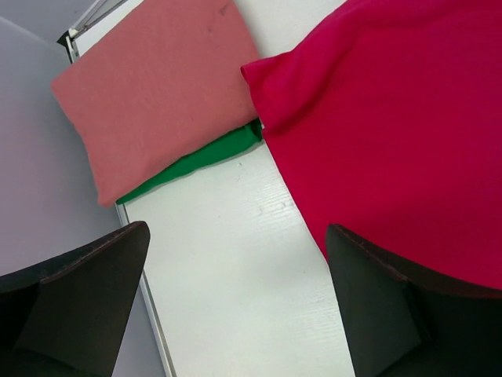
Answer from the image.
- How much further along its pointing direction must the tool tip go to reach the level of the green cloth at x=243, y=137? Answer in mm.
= 204
